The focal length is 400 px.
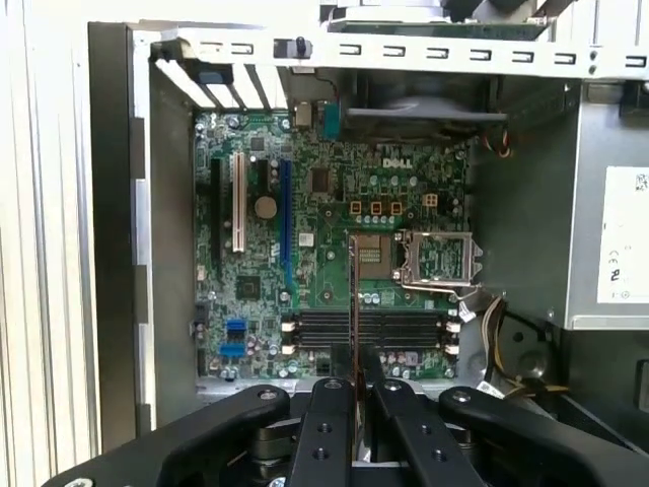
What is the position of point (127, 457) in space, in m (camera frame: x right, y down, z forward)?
(-0.039, 0.042, 0.079)

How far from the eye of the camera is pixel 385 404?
0.103 meters

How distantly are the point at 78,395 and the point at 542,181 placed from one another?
439 millimetres

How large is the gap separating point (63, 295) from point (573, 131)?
0.430m

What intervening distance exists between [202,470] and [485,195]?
0.321 m

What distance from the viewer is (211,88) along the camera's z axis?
0.296 metres

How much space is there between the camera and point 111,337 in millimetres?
212

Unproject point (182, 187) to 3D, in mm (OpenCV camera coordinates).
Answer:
(-120, -51, 334)

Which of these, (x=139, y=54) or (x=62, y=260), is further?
(x=62, y=260)

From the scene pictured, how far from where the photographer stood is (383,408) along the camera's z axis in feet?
0.333

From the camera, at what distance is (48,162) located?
0.363 m

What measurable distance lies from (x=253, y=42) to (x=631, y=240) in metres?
0.236

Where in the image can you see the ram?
(354, 294)

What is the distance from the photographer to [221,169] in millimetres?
354

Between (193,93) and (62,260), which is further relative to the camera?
(62,260)

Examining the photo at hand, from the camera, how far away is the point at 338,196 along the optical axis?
1.183ft

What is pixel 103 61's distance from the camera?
0.648 ft
